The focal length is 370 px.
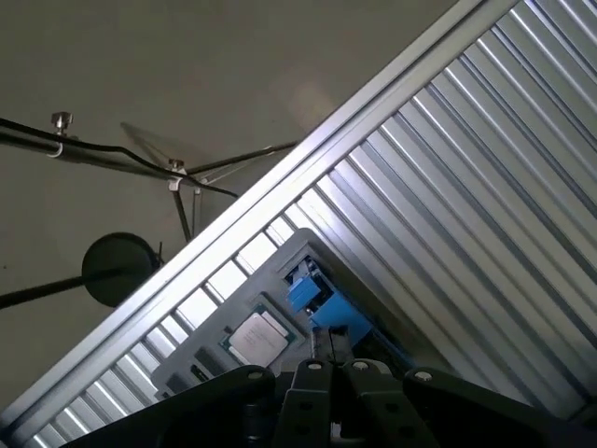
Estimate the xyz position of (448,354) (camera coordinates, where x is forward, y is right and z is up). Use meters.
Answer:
(0.347, 0.142, -0.118)

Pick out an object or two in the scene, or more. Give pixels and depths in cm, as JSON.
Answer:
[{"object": "square chip", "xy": [259, 338], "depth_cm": 32.5}]

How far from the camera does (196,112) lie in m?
1.15

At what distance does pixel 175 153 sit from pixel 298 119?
15.70 inches

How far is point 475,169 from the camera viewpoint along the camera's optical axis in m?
0.34

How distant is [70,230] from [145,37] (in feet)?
2.14

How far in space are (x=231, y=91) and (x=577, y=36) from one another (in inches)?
38.28

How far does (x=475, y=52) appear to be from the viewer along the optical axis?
34.5cm

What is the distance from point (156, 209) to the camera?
1.15m

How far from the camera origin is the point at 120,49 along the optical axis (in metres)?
1.16

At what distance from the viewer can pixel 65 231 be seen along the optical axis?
1.16m

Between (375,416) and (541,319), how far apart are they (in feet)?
1.12

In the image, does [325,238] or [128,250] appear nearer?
[325,238]

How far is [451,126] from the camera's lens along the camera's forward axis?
346 millimetres

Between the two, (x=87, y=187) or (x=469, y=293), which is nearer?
(x=469, y=293)

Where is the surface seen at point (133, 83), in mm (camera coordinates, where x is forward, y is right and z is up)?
(1155, -517, 459)

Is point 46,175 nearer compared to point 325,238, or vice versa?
point 325,238

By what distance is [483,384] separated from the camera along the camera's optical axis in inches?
13.68
